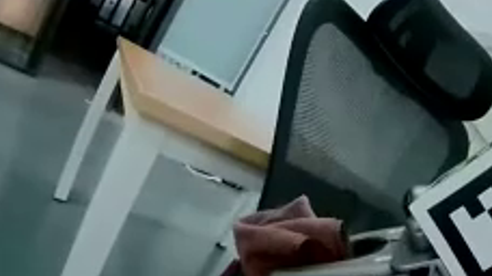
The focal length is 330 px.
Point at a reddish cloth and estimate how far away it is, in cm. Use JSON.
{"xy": [283, 238], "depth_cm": 23.2}
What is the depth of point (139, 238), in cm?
144.0
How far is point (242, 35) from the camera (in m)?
3.00
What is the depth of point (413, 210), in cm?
16.1
